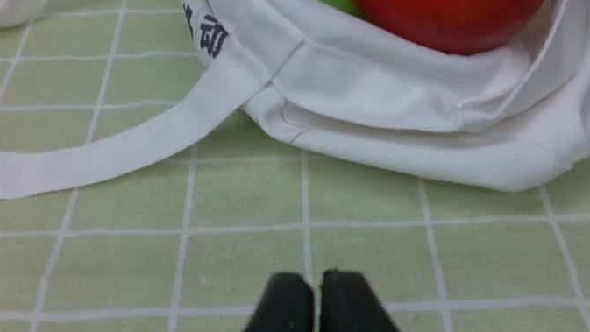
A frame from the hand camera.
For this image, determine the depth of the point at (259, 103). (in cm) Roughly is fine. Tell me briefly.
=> Roughly 30 cm.
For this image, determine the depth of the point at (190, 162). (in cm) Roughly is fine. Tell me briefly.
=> Roughly 34 cm.
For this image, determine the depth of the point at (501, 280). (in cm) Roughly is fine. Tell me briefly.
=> Roughly 29 cm.
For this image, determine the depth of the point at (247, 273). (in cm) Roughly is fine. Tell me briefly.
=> Roughly 29 cm.
